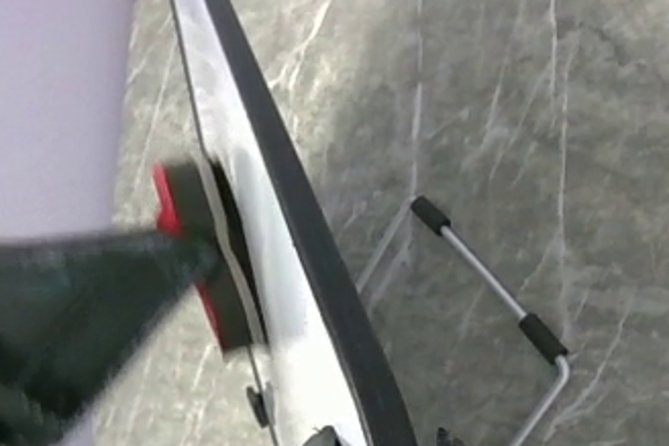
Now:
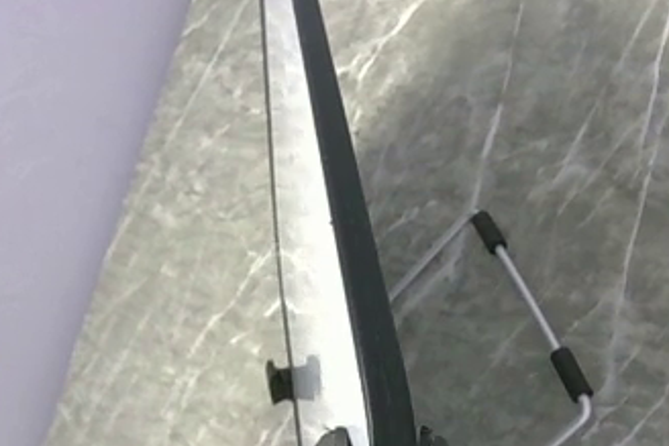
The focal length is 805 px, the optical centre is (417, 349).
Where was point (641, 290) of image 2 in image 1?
[579, 235]
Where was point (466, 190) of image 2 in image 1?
[405, 174]
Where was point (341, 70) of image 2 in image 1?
[272, 83]
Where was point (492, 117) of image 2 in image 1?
[414, 97]
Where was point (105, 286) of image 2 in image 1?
hidden
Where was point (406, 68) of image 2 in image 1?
[329, 68]
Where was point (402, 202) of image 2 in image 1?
[351, 198]
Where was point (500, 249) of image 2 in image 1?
[444, 228]
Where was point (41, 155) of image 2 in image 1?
[21, 228]
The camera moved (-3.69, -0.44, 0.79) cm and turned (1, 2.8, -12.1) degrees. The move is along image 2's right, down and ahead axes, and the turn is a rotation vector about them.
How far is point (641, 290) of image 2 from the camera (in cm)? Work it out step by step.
Match in image 1: (579, 235)
Lens distortion: small
Corrected for the turn = (579, 235) rotated by (-1, -2.8, 12.1) degrees = (557, 282)
Shift in x = 557 - 641 = -84 px
Pixels from centre = 557 - 417 = 140 px
Depth = (focal length · move right - pixels from centre · move ahead) / shift = (805 · (-3.69) - 140 · 0.79) / (-84) = (-2970.45 - 110.6) / (-84) = -3081.05 / (-84) = 36.7 cm
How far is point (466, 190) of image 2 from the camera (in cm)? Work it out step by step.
Match in image 1: (405, 174)
Lens distortion: small
Corrected for the turn = (405, 174) rotated by (-1, -2.8, 12.1) degrees = (401, 186)
Shift in x = 401 - 466 = -65 px
Pixels from centre = 401 - 417 = -16 px
Depth = (focal length · move right - pixels from centre · move ahead) / shift = (805 · (-3.69) - (-16) · 0.79) / (-65) = (-2970.45 - (-12.64)) / (-65) = -2957.81 / (-65) = 45.5 cm
